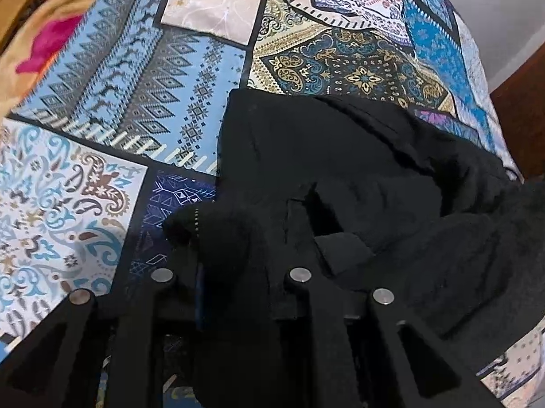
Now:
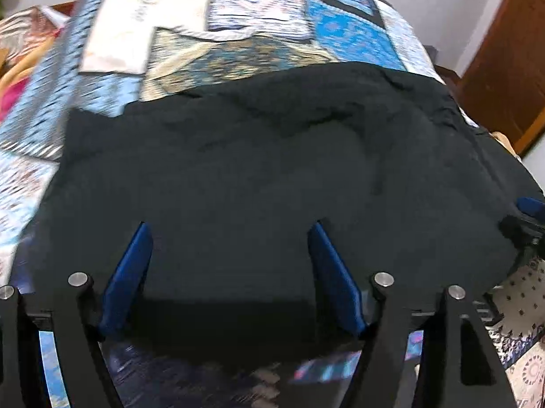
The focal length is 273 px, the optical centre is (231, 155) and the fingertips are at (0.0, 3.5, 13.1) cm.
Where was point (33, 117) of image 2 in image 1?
[93, 78]
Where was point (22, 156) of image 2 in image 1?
[83, 145]
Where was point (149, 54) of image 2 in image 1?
[258, 22]
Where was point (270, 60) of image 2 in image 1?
[396, 74]
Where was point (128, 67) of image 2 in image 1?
[230, 33]
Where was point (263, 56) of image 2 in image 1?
[388, 66]
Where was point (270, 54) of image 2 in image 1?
[394, 65]
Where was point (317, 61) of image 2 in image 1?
[441, 95]
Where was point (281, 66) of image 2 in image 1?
[408, 88]
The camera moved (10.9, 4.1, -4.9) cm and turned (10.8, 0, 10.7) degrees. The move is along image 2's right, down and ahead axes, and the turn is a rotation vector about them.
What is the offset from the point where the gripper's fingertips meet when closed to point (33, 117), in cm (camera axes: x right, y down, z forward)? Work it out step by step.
Same point in image 1: (93, 78)
Lens distortion: too large to triangulate
Depth ~ 25.0 cm
Right of the camera ~ -22.8 cm
Down from the camera ~ -4.4 cm
Offset = (right, down, depth) - fingertips = (-22.8, -4.4, 25.0) - (0.0, 3.5, 13.1) = (-22.8, -7.9, 11.9) cm
If I closed now, would that point be between the fingertips? no
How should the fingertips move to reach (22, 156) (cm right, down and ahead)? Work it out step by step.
Same point in image 1: (83, 145)
Lens distortion: large, but it has little effect on this depth
With the camera's turn undone = (83, 145) rotated by (-10.8, 0, -10.7) degrees = (86, 225)
Disparity in y = 225 - 156 = 69 px
Pixels from centre = 225 - 155 = 70 px
Depth = (focal length * move down - pixels from centre * move ahead) / disparity = (273 * 4.1 - 70 * (-4.9)) / 69 = (1119.3 - (-343)) / 69 = 1462.3 / 69 = 21.2 cm
Right of the camera ~ -20.8 cm
Down from the camera ~ 0.1 cm
Offset = (right, down, depth) - fingertips = (-20.8, 0.1, 21.2) - (0.0, 3.5, 13.1) = (-20.8, -3.4, 8.1) cm
If I closed now, would that point be between the fingertips? no
